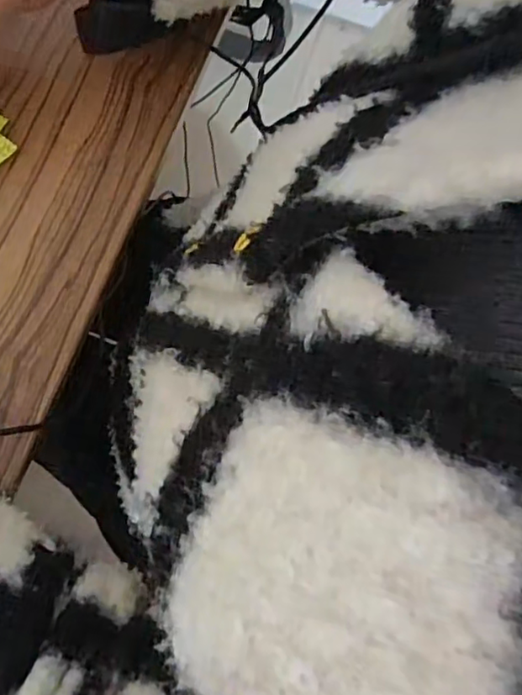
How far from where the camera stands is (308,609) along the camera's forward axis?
0.506 ft

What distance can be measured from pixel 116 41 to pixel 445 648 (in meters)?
0.341

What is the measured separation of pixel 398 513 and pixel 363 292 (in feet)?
0.199

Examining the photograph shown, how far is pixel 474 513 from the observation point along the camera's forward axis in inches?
5.30

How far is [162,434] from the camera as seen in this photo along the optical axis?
0.747 ft

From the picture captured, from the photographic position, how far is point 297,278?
0.671 feet

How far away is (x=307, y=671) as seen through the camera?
0.152 meters

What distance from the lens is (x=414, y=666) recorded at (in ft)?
0.465

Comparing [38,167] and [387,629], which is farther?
[38,167]

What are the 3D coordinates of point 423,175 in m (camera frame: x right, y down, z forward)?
(0.045, -0.053, 0.181)

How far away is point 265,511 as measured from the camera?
171 millimetres

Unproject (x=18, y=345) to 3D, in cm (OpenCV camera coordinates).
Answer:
(-14.6, -0.2, 32.2)

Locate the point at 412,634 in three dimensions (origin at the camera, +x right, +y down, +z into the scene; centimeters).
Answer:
(2.8, 5.8, 14.2)

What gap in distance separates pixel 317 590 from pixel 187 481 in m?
0.058

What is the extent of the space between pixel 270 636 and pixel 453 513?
0.057 meters

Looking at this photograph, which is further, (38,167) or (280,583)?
(38,167)

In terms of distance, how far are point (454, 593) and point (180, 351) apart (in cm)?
15.2

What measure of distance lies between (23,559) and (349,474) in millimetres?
179

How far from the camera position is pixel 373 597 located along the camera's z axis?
5.77 inches

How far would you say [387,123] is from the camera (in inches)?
8.81
